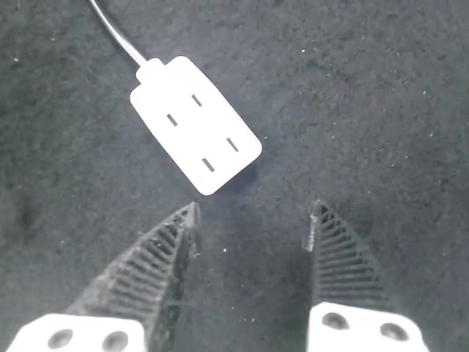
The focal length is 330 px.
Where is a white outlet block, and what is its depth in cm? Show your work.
Position in the image: (196, 125)
Edge pixels: (135, 109), (193, 63)
Span in pixels = √((193 − 135)² + (109 − 63)²) = 74 px
Physical span ≈ 2.8 cm
Distance = focal length × physical span / span in pixels = 330 × 2.8 / 74 = 12.5 cm
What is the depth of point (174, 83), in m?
0.125
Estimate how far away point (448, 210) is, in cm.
15.3
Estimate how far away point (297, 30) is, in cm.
14.6
